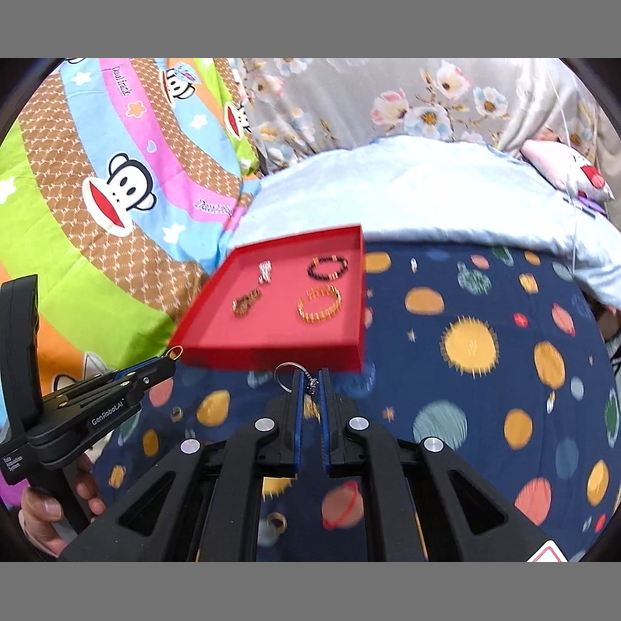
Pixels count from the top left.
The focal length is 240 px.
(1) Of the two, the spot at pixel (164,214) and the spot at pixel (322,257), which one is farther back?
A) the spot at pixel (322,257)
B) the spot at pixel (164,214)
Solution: B)
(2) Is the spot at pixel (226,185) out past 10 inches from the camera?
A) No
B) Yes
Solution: B)
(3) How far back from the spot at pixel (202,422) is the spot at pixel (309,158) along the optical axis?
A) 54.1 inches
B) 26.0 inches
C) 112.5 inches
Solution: B)
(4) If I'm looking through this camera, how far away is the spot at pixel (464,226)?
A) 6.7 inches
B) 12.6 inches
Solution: B)
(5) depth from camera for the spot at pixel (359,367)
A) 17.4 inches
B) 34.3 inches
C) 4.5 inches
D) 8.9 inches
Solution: D)
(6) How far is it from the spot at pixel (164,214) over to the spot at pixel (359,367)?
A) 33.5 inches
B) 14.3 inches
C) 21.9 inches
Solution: C)
